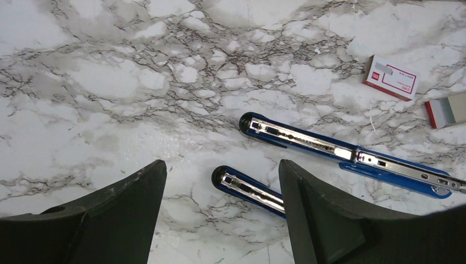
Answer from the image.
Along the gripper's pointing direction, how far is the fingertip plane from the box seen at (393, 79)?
17.1 cm.
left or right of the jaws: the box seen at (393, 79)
Right.
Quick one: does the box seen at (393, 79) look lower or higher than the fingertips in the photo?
Higher.
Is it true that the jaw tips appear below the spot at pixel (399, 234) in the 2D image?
No.
